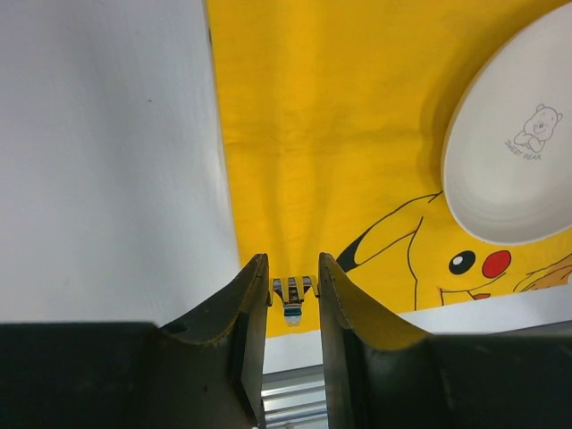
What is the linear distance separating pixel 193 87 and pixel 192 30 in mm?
34

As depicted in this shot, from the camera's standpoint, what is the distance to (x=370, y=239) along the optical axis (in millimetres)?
320

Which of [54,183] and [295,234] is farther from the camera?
[295,234]

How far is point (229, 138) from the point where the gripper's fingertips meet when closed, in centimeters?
13.4

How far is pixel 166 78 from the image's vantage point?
8.89 inches

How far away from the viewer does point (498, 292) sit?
0.394 m

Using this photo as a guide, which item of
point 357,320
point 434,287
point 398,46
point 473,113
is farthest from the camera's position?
point 434,287

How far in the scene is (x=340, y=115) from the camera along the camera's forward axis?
0.258 meters

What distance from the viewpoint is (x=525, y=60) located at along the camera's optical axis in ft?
0.841

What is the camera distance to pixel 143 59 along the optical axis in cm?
21.8

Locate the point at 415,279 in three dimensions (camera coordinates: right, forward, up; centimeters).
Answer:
(12.8, 35.8, -6.6)

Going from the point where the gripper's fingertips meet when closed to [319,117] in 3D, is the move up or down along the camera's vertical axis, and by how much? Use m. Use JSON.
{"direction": "up", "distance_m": 0.091}

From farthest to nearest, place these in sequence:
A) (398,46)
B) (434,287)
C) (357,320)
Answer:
(434,287) → (398,46) → (357,320)

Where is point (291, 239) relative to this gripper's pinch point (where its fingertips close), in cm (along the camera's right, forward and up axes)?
(0.0, 15.5, -0.2)

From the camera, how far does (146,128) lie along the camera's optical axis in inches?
9.39

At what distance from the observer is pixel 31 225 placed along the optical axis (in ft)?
0.847

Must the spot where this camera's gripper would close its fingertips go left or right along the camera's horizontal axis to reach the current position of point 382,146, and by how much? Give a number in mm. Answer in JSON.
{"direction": "right", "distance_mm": 71}

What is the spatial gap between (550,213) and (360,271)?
188 millimetres

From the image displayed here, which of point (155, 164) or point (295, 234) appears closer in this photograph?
point (155, 164)

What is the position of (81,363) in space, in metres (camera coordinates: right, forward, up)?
(-0.019, 0.032, -0.014)

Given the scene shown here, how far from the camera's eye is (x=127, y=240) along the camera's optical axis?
27.8 centimetres

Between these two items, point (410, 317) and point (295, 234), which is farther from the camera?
point (410, 317)

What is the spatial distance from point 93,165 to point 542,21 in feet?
1.053

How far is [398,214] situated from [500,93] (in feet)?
0.406

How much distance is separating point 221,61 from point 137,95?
0.060 m

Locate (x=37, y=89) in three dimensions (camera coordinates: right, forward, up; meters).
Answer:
(-0.158, 0.216, 0.078)

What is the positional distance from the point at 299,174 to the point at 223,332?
215 millimetres
